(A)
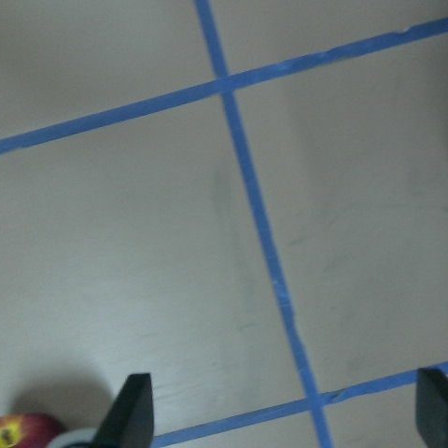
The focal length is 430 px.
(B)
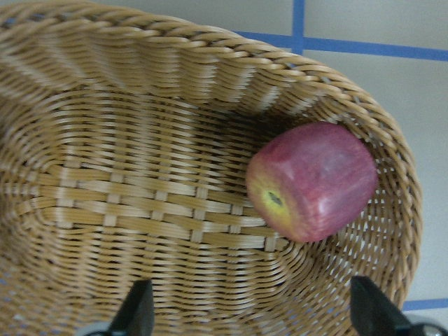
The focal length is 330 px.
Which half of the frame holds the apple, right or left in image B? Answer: Right
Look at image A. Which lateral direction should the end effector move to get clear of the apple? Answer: Right
